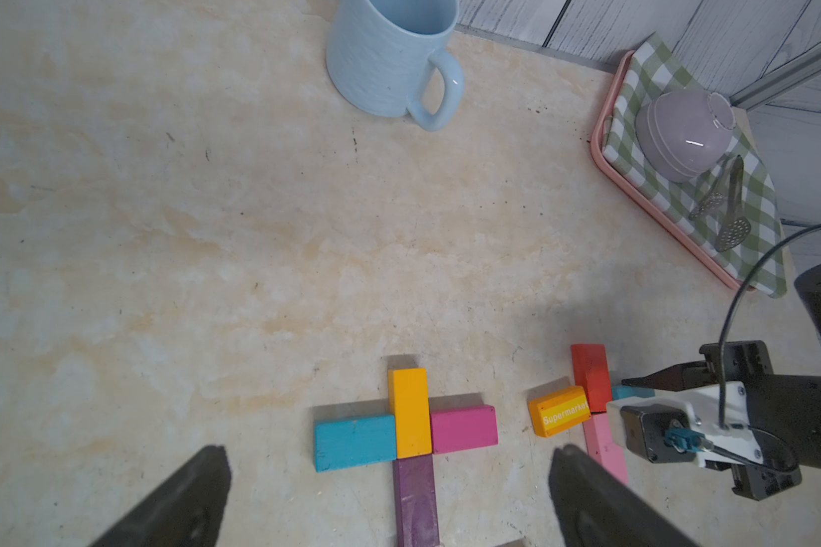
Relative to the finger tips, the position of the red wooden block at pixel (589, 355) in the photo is higher.
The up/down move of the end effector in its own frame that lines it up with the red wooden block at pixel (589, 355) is 0.134 metres down.
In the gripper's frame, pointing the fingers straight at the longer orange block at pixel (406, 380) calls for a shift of 0.023 metres to the right and 0.108 metres down.
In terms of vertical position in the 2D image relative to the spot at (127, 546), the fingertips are further up.
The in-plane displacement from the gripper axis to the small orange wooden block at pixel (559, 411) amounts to 0.162 metres to the right and 0.159 metres down.
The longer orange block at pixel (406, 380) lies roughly 0.173 metres from the fingertips.
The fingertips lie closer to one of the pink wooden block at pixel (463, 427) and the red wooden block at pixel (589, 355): the pink wooden block.
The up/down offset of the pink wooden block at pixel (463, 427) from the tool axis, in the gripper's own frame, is 0.144 metres down.
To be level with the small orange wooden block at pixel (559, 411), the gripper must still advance 0.149 metres.
